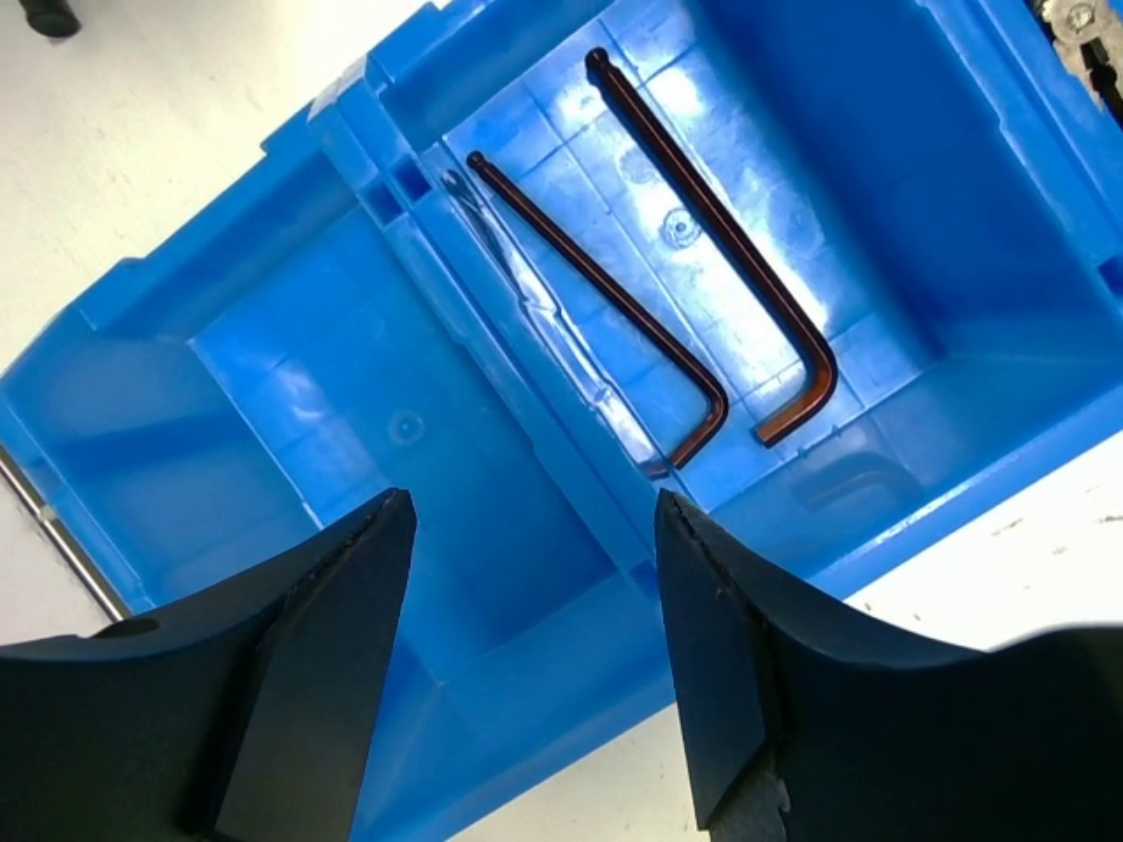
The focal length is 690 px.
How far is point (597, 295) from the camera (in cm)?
30.1
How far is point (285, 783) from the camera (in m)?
0.083
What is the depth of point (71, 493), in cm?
21.7
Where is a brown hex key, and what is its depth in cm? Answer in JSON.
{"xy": [618, 92], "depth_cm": 28.4}
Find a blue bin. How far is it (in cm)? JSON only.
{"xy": [353, 328], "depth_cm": 31.6}
